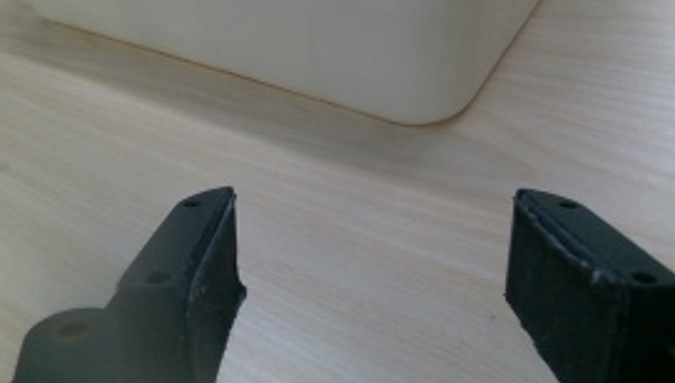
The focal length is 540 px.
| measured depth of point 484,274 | 171 mm |
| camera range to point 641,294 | 69 mm |
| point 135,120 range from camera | 246 mm |
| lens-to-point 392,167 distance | 208 mm |
